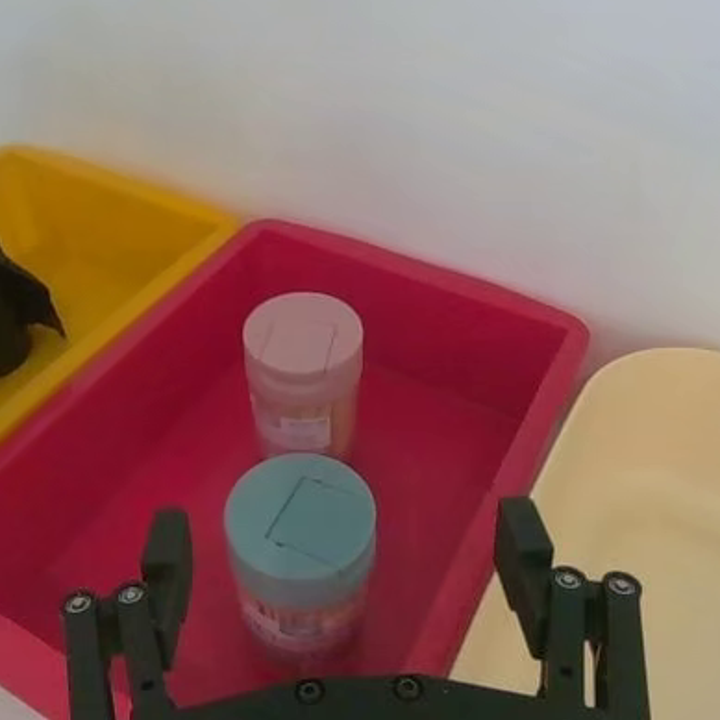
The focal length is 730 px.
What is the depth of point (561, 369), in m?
0.30
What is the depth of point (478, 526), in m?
0.25
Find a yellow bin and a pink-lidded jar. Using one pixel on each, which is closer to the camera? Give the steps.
Yellow bin: pixel (111, 239), depth ≈ 43.2 cm
Pink-lidded jar: pixel (304, 337), depth ≈ 29.6 cm
Comparison: 29.6 < 43.2
Closer to the camera: pink-lidded jar
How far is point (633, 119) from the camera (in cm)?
26.6
